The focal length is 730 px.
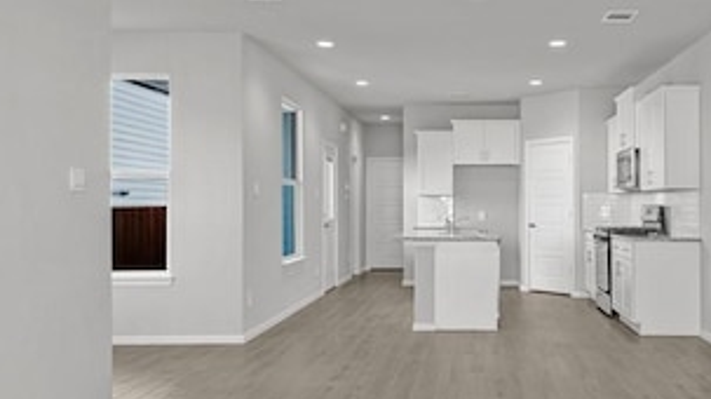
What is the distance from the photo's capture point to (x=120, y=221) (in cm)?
693

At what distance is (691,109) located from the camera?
631cm

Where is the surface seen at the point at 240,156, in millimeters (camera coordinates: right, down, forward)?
(-945, -372, 6498)

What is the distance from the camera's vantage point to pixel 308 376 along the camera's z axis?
5.25 metres

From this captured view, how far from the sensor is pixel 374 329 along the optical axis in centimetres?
713

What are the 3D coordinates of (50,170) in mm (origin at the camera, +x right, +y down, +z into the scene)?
(-1437, -142, 3803)

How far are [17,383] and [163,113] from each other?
11.7 ft

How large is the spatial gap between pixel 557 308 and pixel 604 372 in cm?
322

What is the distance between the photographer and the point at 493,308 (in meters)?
6.97

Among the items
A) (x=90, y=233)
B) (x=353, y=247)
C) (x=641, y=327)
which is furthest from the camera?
(x=353, y=247)

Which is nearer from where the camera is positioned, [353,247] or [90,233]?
[90,233]

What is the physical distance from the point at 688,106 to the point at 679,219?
115 centimetres

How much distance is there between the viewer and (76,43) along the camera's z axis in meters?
4.03

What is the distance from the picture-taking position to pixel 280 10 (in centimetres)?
578

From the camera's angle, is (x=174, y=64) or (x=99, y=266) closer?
(x=99, y=266)

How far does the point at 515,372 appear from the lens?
517cm

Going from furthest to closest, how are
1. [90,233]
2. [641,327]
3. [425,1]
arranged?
1. [641,327]
2. [425,1]
3. [90,233]

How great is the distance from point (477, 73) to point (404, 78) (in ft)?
2.92

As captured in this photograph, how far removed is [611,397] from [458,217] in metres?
6.62

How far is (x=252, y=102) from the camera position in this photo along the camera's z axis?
6843 millimetres

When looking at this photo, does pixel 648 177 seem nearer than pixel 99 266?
No

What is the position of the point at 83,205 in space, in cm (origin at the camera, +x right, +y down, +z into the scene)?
(-138, 3, 407)

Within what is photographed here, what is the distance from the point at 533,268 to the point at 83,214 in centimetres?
697
